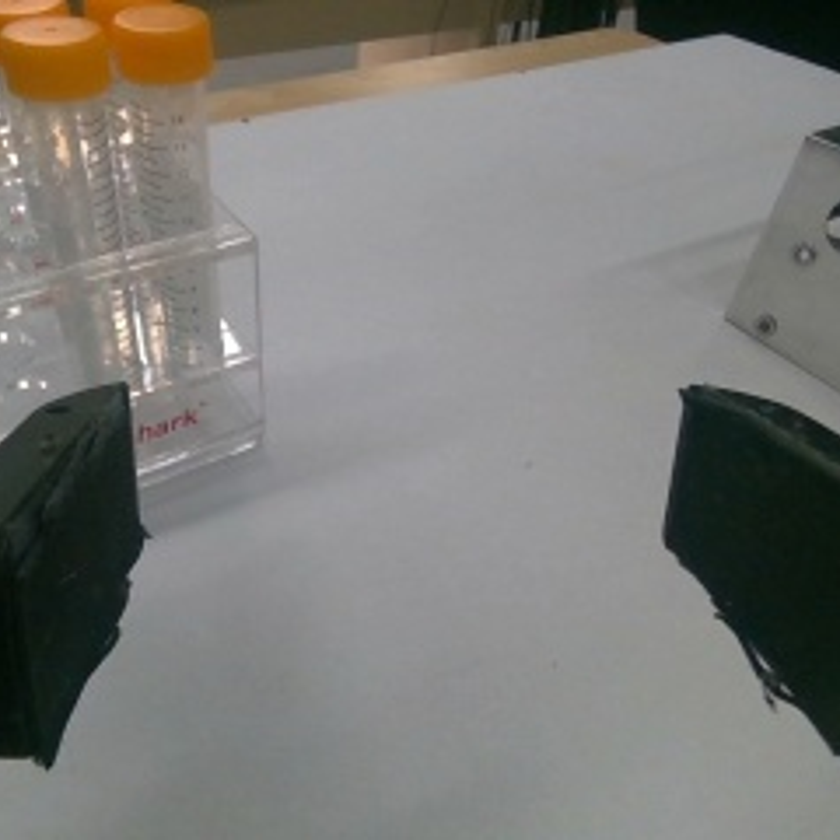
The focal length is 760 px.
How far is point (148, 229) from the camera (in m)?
0.189
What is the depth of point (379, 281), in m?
0.307
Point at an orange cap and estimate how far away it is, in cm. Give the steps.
Location: (152, 40)
Edge pixels: (113, 43), (211, 43)
Span in the image = 211 - 113 = 98 px
Real span ≈ 2.0 cm
Distance = focal length × real span / span in the image = 760 × 2.0 / 98 = 15.5 cm
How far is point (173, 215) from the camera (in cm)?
18.5
